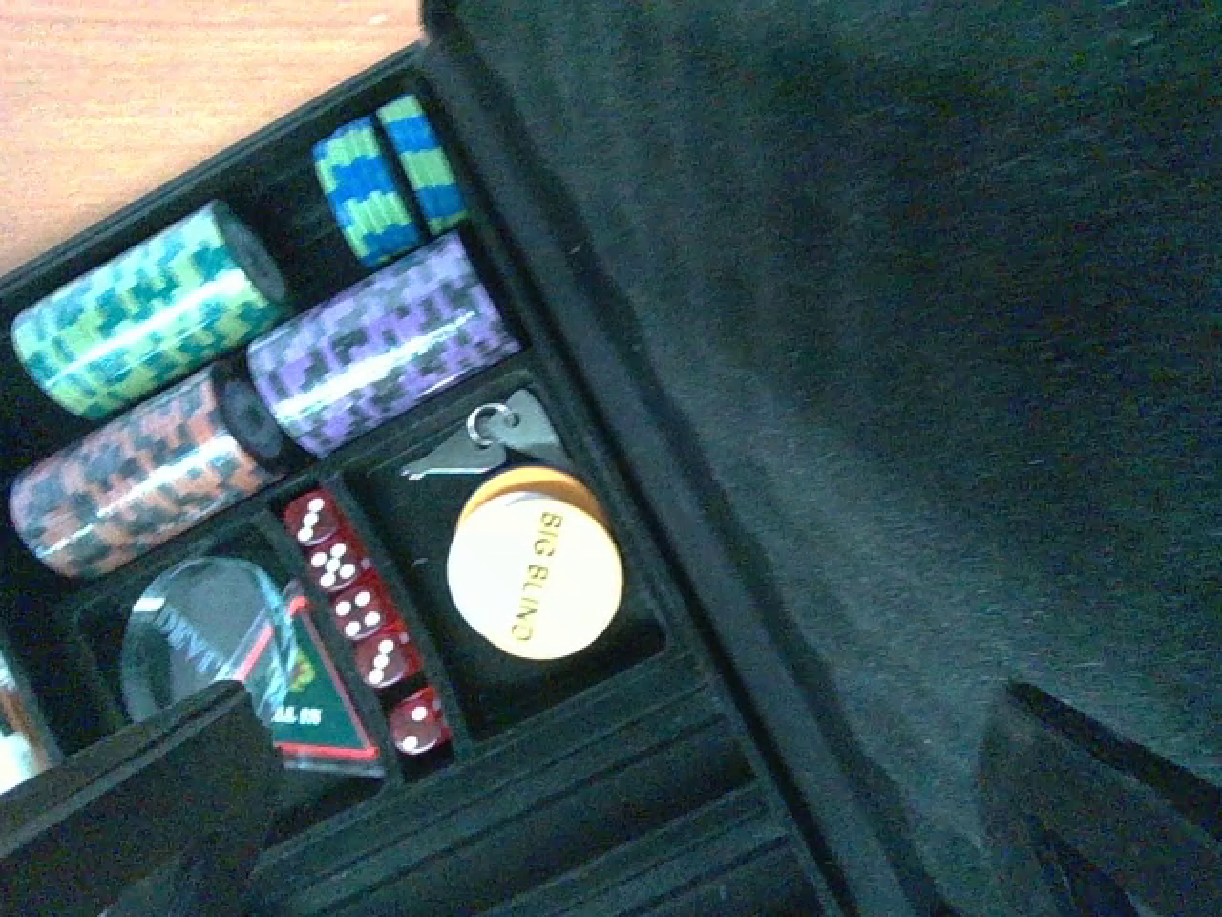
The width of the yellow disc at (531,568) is 2.1 in.
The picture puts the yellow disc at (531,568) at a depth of 8.8 in.
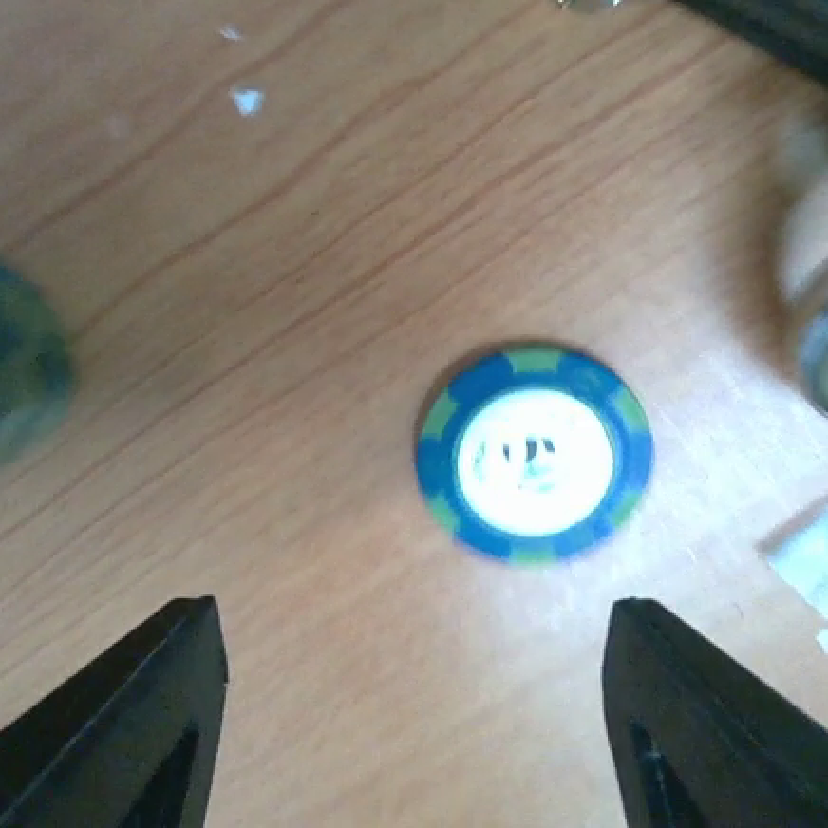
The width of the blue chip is 1.6 in.
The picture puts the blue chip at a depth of 4.9 in.
